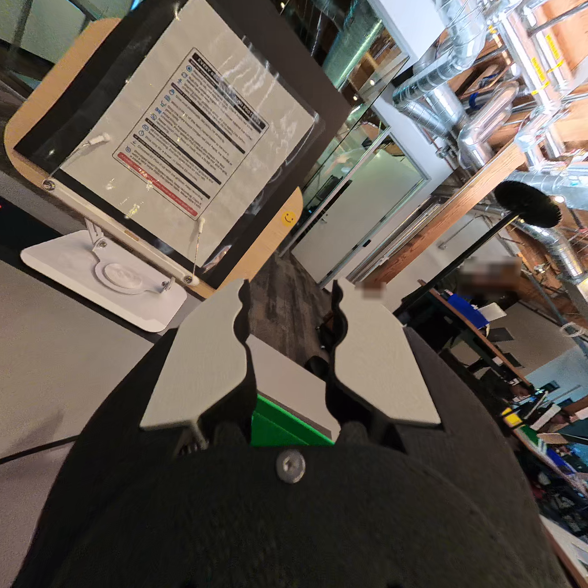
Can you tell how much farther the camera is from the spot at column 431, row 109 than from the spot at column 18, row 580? 2.862m
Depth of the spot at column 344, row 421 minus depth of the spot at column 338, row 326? -0.027m
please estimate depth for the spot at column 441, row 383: 0.072m
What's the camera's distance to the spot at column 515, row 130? 2.555m
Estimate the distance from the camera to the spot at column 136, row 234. 0.345m
